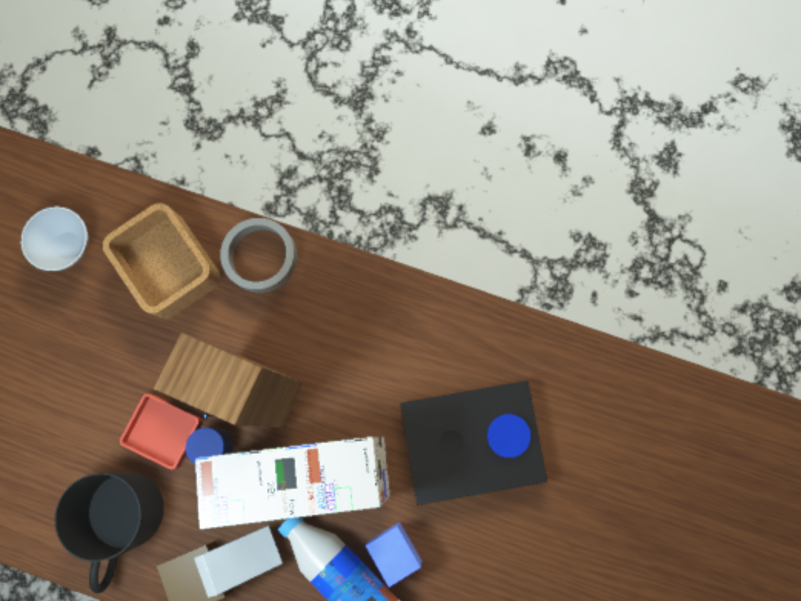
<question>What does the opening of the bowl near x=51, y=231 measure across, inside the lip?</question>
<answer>Roughly 8.1 centimeters</answer>
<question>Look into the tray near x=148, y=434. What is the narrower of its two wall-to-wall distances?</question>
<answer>Roughly 6.5 centimeters</answer>
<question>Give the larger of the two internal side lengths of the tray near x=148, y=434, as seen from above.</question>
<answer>Roughly 7.4 centimeters</answer>
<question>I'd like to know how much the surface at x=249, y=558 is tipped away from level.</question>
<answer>Roughly 36°</answer>
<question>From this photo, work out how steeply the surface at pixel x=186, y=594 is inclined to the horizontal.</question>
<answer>Roughly 0°</answer>
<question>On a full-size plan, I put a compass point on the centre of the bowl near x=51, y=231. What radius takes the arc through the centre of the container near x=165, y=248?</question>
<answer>Roughly 13.9 centimeters</answer>
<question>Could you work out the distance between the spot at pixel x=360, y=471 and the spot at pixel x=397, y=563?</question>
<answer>Roughly 15.6 centimeters</answer>
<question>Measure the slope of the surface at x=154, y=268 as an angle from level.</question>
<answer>Roughly 0°</answer>
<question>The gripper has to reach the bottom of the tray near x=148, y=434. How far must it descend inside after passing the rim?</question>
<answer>Roughly 1.5 centimeters</answer>
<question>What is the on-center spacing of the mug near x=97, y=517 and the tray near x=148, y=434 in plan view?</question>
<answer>Roughly 10.7 centimeters</answer>
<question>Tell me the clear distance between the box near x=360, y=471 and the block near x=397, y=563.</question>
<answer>Roughly 3.4 centimeters</answer>
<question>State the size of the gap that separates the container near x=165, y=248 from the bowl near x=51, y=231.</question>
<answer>Roughly 2.6 centimeters</answer>
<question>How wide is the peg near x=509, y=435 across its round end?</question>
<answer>Roughly 5.3 centimeters</answer>
